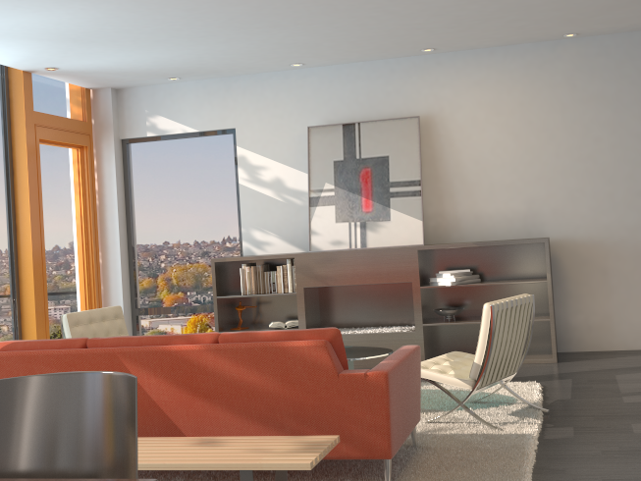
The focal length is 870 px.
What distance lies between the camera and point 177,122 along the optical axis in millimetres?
9804

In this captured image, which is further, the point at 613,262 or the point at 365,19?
the point at 613,262

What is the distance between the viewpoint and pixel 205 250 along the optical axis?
9.82 meters

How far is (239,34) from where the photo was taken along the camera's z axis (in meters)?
7.68

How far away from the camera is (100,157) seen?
992cm

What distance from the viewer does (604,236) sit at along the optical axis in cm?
857

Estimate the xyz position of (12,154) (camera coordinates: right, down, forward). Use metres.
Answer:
(-3.05, -0.85, 8.72)

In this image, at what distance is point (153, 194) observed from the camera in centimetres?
998

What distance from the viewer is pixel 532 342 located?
8641 mm

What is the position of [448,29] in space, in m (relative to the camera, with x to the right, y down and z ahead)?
(1.18, -1.94, 7.93)

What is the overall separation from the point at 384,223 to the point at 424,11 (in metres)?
2.40

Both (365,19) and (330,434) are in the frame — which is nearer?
(330,434)

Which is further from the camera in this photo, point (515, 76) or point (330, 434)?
point (515, 76)

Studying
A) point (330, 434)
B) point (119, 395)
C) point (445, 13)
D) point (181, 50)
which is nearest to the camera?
point (119, 395)

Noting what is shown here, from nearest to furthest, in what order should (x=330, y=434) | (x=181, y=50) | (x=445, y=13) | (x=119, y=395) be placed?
1. (x=119, y=395)
2. (x=330, y=434)
3. (x=445, y=13)
4. (x=181, y=50)

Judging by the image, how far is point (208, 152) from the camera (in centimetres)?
979

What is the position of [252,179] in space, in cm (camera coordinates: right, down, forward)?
(-74, -68, 957)

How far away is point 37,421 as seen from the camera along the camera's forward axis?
2.59m

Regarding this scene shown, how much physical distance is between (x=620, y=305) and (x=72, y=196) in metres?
5.89

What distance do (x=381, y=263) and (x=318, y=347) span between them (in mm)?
4218

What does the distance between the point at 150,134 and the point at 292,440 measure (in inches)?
250

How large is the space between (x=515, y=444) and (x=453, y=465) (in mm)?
528

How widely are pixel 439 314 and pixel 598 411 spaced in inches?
106
